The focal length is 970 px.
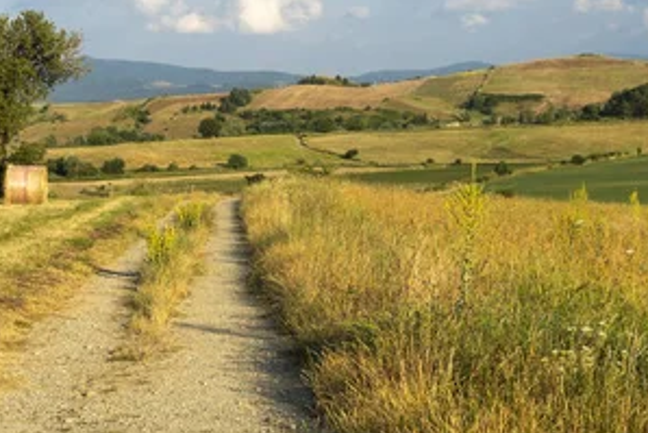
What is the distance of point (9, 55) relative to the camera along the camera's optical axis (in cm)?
5435

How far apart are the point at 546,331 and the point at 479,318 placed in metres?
0.80

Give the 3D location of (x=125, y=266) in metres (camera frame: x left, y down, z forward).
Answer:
(4.77, 1.20, 23.01)

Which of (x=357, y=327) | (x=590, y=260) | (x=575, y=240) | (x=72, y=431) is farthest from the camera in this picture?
(x=575, y=240)

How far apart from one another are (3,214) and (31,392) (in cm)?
2684

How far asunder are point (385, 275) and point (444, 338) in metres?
4.24

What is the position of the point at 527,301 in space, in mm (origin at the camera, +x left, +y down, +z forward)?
(-2020, 839, 9944)

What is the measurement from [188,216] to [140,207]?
31.1ft

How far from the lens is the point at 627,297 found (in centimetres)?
982

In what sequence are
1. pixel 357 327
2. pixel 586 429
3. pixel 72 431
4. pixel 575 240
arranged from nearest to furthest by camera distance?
pixel 586 429 < pixel 72 431 < pixel 357 327 < pixel 575 240

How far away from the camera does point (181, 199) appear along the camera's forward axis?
51851 millimetres

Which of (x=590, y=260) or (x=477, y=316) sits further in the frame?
(x=590, y=260)

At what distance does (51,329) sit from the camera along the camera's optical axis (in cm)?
1458

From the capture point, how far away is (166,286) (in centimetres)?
1674

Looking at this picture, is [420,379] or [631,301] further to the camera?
[631,301]

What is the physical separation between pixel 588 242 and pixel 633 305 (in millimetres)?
6841

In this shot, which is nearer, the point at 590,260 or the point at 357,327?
the point at 357,327

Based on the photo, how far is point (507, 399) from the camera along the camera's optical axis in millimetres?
7342

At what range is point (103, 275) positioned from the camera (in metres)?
21.3

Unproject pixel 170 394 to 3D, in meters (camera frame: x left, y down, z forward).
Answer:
(1.59, 1.83, 10.01)

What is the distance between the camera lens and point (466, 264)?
1045 centimetres

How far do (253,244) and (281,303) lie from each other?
10640 millimetres

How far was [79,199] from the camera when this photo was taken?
2040 inches
